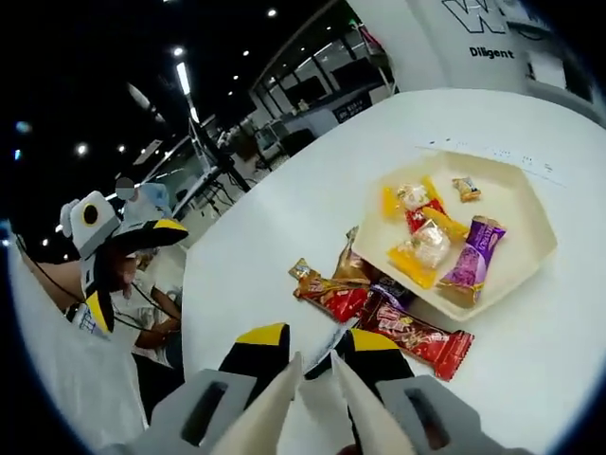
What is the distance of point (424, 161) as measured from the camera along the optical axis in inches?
8.86

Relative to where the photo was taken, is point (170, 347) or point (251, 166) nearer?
point (170, 347)

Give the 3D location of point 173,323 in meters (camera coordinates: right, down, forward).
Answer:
(-0.606, 0.377, 0.636)

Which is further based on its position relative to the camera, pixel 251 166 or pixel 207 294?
pixel 251 166

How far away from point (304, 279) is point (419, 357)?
155mm

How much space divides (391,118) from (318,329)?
597 mm

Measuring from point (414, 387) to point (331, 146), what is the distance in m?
0.586

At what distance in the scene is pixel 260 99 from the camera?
14.003ft

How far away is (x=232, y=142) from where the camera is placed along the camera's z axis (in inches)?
145.65

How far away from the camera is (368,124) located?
54.9 centimetres

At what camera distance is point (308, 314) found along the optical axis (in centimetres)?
20.0

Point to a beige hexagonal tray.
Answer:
(529,194)

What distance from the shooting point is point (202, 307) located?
31.2 cm

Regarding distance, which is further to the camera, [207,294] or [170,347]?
[170,347]

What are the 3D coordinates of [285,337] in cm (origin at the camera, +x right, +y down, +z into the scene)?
(-1.5, 5.2, 9.2)

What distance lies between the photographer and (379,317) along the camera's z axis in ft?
0.478

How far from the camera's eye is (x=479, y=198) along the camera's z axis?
0.169 m

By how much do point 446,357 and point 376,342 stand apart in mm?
70

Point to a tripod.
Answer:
(213, 156)
